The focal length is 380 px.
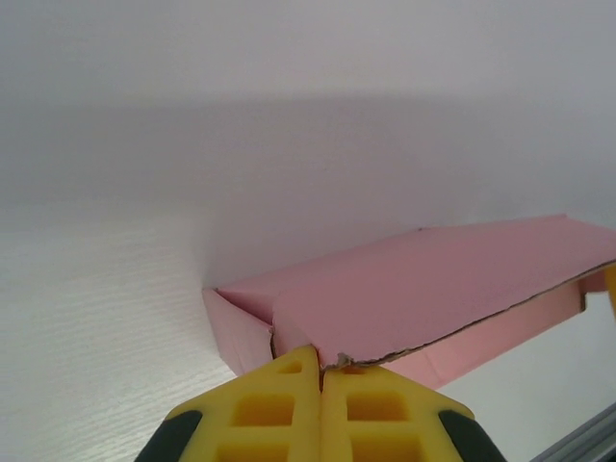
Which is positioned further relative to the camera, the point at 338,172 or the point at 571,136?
the point at 571,136

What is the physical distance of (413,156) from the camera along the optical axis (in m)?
0.25

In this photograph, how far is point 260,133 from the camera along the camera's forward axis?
0.675 feet

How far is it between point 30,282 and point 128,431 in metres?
0.08

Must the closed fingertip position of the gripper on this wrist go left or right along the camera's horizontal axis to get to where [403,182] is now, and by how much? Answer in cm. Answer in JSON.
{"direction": "right", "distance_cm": 6.4}

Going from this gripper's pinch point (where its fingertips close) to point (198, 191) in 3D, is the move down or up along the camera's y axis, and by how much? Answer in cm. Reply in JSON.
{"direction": "up", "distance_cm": 5.5}

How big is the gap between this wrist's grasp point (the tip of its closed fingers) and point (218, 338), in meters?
0.10

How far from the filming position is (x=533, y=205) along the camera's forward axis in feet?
1.01

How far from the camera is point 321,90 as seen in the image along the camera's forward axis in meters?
0.22

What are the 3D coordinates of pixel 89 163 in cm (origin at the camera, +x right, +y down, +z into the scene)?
(-9.7, -3.1, 17.0)

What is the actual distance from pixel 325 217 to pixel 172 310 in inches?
3.88

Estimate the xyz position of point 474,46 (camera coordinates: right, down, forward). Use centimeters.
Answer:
(12.6, -13.7, 27.8)

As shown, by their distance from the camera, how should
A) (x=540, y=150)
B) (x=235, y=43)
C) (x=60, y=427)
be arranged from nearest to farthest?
(x=60, y=427)
(x=235, y=43)
(x=540, y=150)

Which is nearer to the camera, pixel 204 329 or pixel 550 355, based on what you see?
pixel 204 329

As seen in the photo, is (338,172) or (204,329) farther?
(338,172)

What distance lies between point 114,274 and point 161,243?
2.5cm

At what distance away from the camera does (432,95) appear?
0.26 m

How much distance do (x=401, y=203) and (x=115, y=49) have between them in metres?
0.18

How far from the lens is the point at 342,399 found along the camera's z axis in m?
0.07

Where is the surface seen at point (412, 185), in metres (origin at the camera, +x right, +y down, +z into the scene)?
(0.072, -0.031, 0.253)

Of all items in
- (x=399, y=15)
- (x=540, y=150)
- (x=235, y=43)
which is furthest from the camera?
(x=540, y=150)

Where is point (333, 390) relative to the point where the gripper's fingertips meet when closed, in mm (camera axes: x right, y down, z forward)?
(3, -5, -23)

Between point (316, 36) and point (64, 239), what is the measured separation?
173 millimetres

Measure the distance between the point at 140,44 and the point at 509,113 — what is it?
0.27 m

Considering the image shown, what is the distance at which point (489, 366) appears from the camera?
288mm

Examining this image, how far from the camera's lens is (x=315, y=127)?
220 mm

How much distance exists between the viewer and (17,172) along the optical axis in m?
0.16
